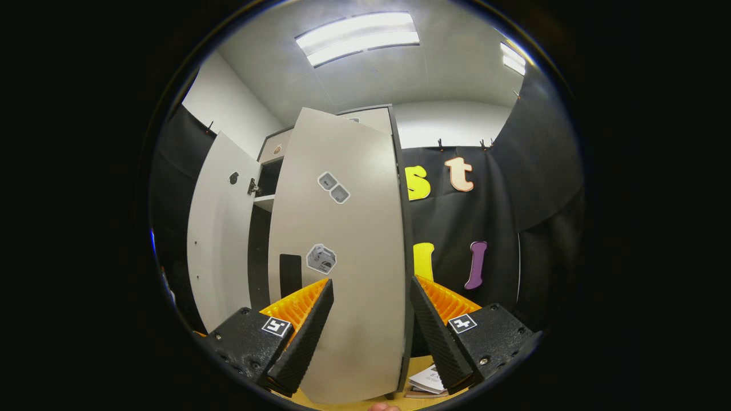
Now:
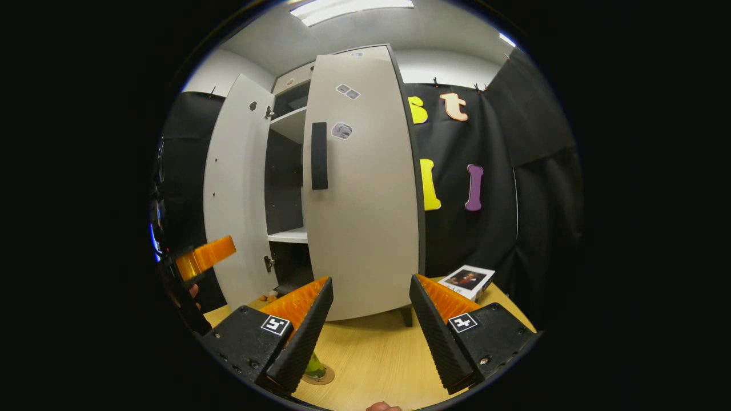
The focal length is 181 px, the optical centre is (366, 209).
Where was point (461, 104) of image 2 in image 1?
[467, 170]
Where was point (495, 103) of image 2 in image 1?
[501, 159]
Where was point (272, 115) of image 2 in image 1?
[256, 191]
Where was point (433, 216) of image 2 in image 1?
hidden
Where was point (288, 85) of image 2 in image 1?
[275, 154]
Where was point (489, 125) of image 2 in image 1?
[495, 190]
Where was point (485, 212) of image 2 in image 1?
[485, 289]
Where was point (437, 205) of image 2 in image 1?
hidden
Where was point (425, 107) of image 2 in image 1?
[428, 178]
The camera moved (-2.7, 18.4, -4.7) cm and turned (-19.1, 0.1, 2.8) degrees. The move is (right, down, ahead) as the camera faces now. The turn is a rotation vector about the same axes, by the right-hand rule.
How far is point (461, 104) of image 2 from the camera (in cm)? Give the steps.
Match in image 1: (467, 170)
Lens distortion: too large to triangulate
Depth ≈ 91.6 cm
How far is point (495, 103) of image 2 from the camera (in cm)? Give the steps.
Match in image 1: (501, 159)
Lens distortion: too large to triangulate
Depth ≈ 95.1 cm
